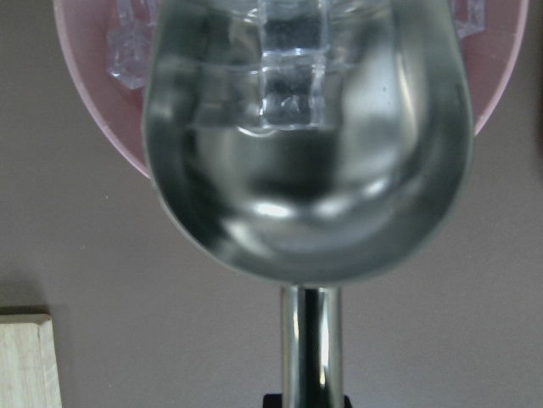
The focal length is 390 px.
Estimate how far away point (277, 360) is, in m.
0.283
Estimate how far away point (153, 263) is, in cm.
27.2
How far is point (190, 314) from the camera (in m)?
0.277
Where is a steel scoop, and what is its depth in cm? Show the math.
Pixel: (305, 145)
Endpoints: (165, 204), (450, 204)
Size in the image = 450 − 165 = 285 px
Actual size ≈ 9.9 cm
Depth = focal length × actual size ÷ size in the image = 390 × 9.9 ÷ 285 = 13.5 cm
